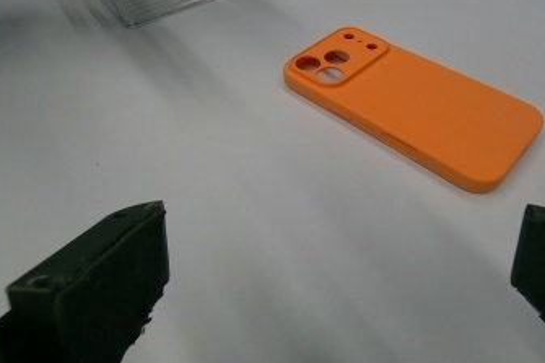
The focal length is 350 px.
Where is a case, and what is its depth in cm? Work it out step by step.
Pixel: (422, 104)
Edges: (305, 51), (518, 157)
Size in the image = √((518 − 305)² + (157 − 51)²) = 238 px
True size ≈ 14.6 cm
Depth = focal length × true size / size in the image = 350 × 14.6 / 238 = 21.5 cm
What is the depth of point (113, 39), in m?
0.29
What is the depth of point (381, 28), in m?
0.28
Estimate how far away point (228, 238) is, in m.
0.17
